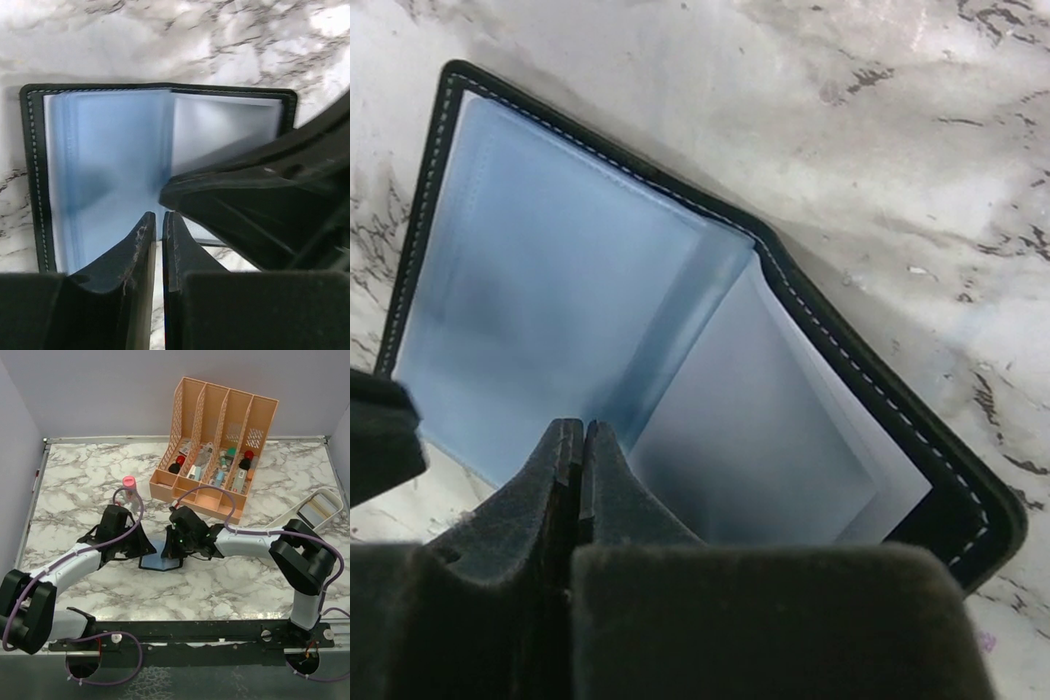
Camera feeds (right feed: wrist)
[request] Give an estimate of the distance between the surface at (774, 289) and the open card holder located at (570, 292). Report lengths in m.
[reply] I'd say 0.046 m.
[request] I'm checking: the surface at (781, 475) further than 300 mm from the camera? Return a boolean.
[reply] false
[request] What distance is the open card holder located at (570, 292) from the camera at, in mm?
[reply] The depth is 144 mm.
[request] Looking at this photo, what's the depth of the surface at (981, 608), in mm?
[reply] Roughly 142 mm.
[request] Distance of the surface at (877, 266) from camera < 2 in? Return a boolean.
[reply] false
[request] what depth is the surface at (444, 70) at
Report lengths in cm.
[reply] 15.1 cm or so.
